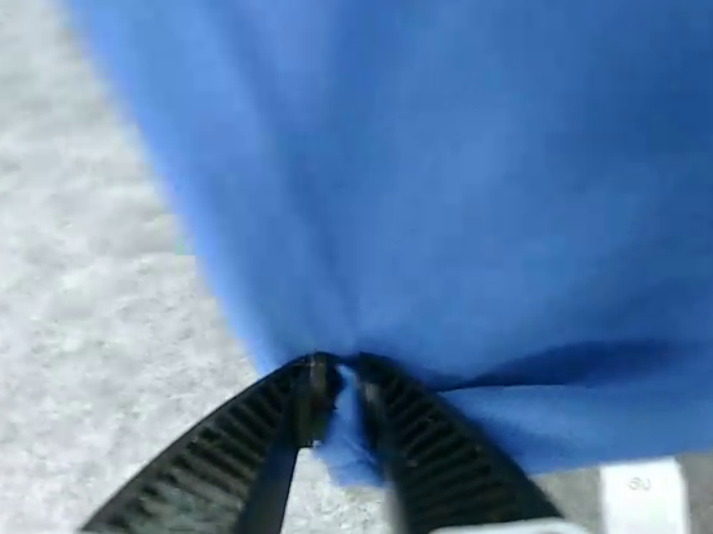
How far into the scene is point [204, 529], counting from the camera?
Along the camera's viewing axis, point [204, 529] is 8.0 cm out.

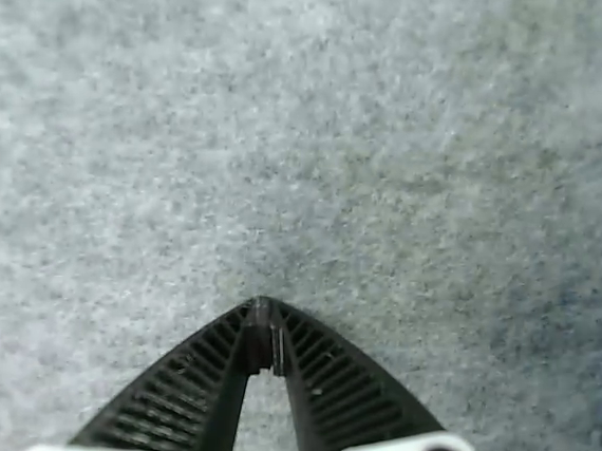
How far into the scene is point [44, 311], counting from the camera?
Along the camera's viewing axis, point [44, 311] is 11.9 cm out.

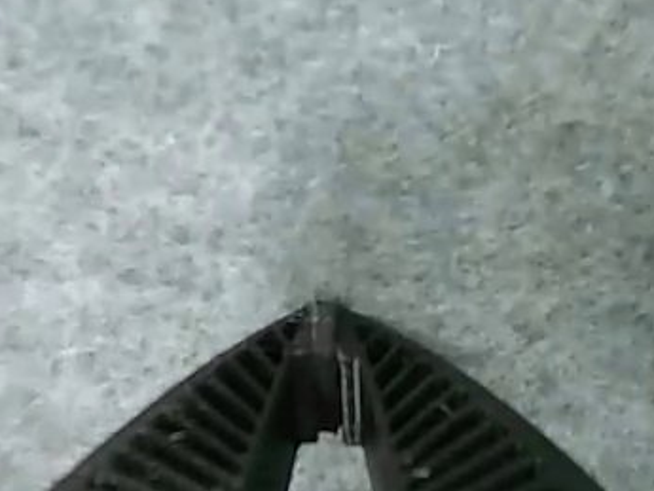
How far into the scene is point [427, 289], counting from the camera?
Along the camera's viewing axis, point [427, 289] is 11.7 cm out.

